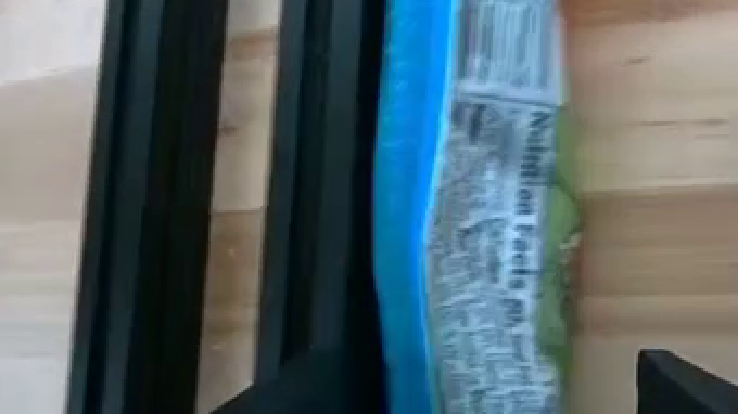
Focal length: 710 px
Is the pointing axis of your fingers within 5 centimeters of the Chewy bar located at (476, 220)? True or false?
True.

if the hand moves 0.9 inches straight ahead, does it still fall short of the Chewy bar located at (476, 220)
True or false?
False.

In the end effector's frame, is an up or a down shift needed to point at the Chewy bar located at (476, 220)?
Up.

